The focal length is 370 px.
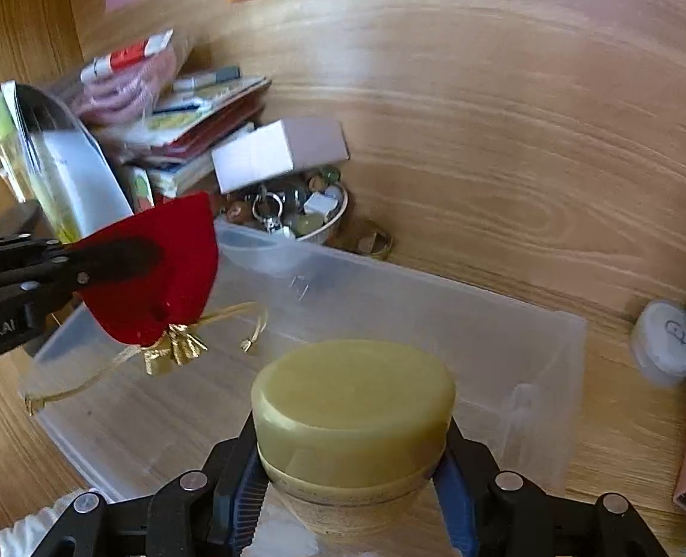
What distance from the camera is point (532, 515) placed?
0.190ft

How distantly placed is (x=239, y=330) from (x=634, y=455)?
28.5 centimetres

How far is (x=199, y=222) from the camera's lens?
6.77 inches

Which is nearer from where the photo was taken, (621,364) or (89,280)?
(89,280)

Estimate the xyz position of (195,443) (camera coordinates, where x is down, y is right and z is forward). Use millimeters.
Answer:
(96, -90, 194)

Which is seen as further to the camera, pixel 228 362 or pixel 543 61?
pixel 228 362

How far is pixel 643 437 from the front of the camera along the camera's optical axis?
0.167 meters

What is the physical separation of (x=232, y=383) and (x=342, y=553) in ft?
0.413

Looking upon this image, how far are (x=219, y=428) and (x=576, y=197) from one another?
27.7 cm

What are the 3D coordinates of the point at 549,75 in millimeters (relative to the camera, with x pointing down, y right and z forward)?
(-128, 123, 177)

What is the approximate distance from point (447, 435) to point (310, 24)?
269 mm

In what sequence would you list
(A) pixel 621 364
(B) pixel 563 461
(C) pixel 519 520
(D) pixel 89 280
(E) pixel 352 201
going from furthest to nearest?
(E) pixel 352 201 > (A) pixel 621 364 > (D) pixel 89 280 > (B) pixel 563 461 > (C) pixel 519 520

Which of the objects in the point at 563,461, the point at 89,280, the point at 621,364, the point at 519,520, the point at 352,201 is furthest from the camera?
the point at 352,201

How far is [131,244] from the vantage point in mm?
150

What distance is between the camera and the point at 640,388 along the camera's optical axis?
0.193 meters

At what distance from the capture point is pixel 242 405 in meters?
0.213

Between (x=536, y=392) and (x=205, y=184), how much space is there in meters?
0.263

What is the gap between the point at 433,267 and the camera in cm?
30.4

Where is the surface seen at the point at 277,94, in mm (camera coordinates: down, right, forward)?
(-152, -53, 276)

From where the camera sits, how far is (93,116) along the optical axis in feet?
0.761

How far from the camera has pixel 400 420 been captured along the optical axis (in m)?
0.075

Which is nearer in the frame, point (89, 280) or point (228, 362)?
point (89, 280)

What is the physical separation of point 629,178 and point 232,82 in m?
0.297
